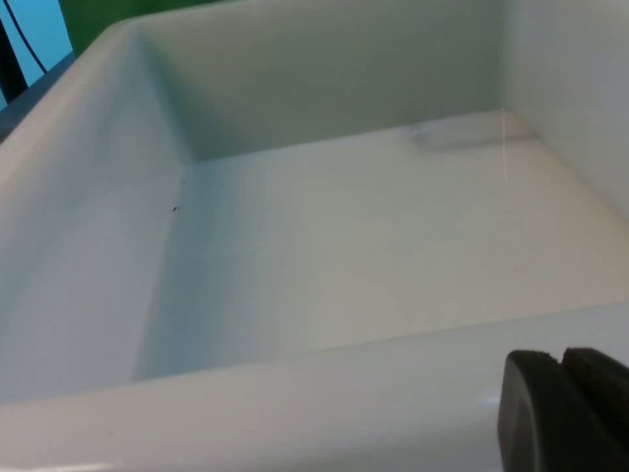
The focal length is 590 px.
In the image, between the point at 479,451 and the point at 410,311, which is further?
the point at 410,311

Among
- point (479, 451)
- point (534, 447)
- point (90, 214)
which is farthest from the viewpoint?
point (90, 214)

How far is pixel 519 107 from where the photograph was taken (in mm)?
570

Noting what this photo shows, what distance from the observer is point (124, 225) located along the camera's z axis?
41.5 cm

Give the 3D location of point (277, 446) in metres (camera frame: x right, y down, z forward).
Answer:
(-0.009, 0.051, 0.143)

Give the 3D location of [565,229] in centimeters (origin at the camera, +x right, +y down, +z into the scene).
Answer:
(18.2, -0.5, 42.9)

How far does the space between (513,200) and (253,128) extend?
0.873 feet

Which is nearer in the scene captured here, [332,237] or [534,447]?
[534,447]

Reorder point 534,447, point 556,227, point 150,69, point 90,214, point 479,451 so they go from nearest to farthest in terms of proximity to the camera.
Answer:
point 534,447, point 479,451, point 90,214, point 556,227, point 150,69

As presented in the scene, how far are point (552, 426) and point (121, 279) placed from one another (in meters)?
0.343

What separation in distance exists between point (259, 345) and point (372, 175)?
0.736ft

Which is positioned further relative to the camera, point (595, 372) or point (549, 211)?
point (549, 211)

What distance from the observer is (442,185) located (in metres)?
0.505

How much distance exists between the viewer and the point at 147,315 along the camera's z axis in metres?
0.413

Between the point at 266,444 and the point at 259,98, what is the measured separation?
477 millimetres

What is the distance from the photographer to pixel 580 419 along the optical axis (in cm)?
9.0

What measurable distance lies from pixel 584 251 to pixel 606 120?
0.327 ft

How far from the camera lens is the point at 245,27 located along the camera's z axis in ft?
1.787

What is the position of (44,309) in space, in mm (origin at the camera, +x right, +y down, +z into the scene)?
(-132, 36, 292)

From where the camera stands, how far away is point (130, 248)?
1.376 ft

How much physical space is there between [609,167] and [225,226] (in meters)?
0.301

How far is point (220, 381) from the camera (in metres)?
0.161

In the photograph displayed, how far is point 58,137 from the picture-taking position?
1.142 ft
